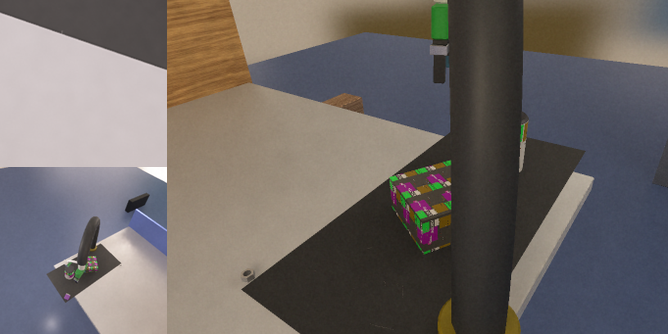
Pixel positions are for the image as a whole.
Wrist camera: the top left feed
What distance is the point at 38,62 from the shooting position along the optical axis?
0.974 ft

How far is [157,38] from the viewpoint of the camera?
0.935 feet

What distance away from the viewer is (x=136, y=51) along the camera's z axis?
0.951ft

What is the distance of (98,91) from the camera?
306 mm
